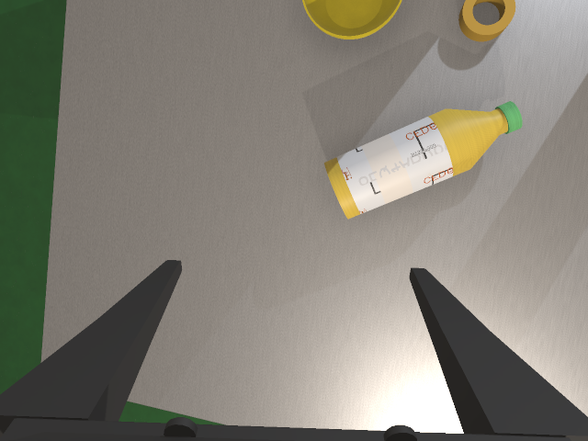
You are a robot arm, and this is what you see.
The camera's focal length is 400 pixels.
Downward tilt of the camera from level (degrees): 79
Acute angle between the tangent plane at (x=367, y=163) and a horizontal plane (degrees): 21
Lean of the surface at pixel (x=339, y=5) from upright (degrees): 90
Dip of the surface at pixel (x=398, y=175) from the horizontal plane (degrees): 19
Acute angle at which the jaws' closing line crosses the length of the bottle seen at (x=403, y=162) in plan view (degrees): 25
